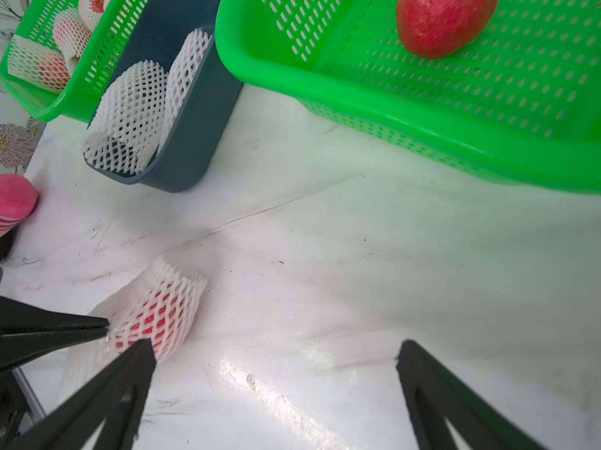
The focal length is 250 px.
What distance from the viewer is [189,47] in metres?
0.259

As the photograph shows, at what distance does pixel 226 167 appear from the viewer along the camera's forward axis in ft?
0.882

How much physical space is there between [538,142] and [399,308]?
0.120m

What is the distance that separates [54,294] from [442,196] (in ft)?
1.639

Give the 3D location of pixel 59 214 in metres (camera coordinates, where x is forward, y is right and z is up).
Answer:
(0.387, -0.408, 0.017)

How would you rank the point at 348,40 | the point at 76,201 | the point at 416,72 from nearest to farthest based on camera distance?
the point at 416,72 → the point at 348,40 → the point at 76,201

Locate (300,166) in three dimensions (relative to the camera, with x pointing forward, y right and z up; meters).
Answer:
(0.235, -0.001, 0.051)

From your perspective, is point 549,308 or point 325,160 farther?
point 325,160

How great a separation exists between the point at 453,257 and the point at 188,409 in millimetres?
245

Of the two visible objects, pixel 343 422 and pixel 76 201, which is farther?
pixel 76 201

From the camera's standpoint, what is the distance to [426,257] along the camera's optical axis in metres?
0.183

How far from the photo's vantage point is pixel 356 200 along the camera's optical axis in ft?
0.687

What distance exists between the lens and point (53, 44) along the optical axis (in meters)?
0.431

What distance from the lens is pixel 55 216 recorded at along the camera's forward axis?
0.391 m

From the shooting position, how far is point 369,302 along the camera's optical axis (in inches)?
7.47

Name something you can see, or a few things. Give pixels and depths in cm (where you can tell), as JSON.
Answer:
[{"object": "mesh", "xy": [156, 311]}, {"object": "pink striped plush toy", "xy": [1, 202], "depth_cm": 37.4}]

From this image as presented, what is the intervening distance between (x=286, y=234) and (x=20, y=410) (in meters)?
0.427

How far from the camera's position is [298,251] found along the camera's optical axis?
0.217 meters
